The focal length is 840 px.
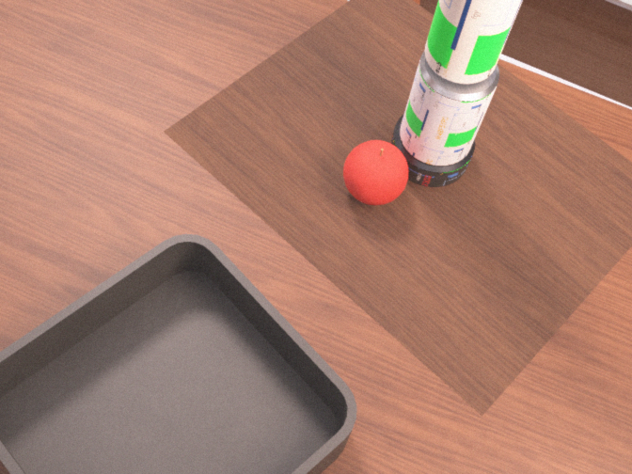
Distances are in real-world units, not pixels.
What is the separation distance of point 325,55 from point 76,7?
0.283m

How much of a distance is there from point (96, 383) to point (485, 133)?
1.572ft

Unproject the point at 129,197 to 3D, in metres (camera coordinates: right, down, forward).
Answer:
(-0.183, -0.039, 0.829)

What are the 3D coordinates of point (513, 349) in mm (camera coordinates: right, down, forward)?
(185, 105, 784)

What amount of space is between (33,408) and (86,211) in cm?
19.9

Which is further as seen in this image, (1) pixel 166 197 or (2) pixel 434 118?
(1) pixel 166 197

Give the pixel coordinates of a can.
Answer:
(444, 116)

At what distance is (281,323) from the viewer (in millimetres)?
711

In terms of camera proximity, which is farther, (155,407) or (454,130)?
(454,130)

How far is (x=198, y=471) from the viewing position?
70.0cm

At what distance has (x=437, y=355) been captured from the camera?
2.540ft

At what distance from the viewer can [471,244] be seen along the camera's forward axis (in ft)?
2.748

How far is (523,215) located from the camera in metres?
0.860

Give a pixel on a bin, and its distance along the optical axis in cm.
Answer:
(164, 379), 73.6 cm

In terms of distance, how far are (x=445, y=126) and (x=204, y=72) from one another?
287 mm

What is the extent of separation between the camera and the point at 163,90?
35.36 inches

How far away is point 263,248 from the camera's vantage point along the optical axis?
0.814 m

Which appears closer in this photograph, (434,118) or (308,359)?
(308,359)

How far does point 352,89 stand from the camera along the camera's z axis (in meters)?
0.923
